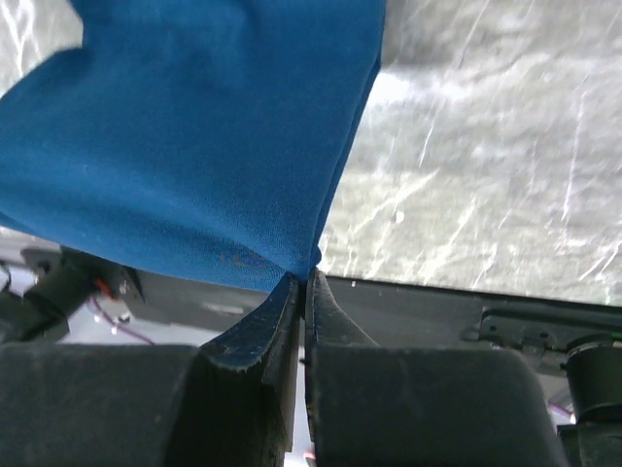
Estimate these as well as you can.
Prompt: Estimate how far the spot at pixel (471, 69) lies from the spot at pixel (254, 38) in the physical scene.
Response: 13.6 centimeters

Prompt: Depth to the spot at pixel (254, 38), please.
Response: 23.8 centimeters

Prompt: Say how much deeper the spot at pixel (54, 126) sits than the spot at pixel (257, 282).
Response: 5.4 centimeters

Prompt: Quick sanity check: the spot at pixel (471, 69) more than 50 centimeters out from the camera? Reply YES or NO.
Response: NO

